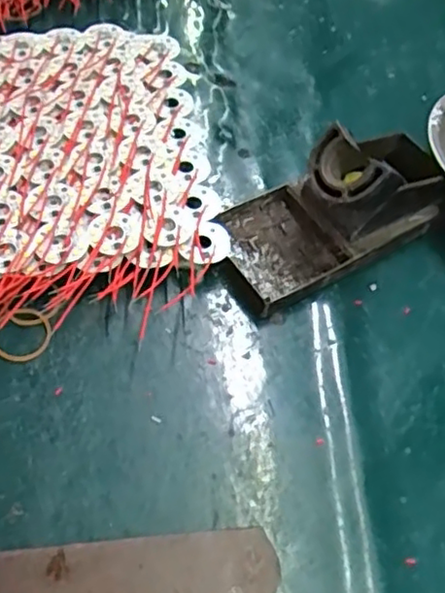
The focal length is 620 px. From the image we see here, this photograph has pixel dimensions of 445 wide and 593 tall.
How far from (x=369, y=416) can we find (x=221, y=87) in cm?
26.3

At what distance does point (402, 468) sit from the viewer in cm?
32.6

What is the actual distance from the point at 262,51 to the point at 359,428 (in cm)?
30.2

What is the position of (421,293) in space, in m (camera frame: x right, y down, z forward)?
(0.116, -0.002, 0.387)

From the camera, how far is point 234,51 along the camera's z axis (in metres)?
0.48

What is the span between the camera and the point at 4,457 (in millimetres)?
297

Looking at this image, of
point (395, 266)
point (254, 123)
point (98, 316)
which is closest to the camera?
point (98, 316)

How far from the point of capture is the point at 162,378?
336 mm

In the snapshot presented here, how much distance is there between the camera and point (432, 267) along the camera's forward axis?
15.72 inches

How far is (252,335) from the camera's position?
1.171 ft

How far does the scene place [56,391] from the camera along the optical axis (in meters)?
0.32

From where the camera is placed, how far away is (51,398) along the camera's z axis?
318 mm

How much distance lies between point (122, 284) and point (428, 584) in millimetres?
209

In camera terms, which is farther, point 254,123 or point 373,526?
point 254,123

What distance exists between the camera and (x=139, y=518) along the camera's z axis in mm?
293

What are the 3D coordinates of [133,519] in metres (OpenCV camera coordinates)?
(-0.042, 0.105, 0.292)

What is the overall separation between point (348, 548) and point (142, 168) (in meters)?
0.24

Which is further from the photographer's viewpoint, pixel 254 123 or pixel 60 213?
pixel 254 123

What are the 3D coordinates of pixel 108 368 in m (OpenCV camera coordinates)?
(-0.062, 0.039, 0.331)

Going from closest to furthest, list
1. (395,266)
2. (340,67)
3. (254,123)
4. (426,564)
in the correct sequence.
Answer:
1. (426,564)
2. (395,266)
3. (254,123)
4. (340,67)

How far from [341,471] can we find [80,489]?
129 millimetres

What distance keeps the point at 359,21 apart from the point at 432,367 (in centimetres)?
31.2

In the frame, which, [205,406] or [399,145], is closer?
[205,406]
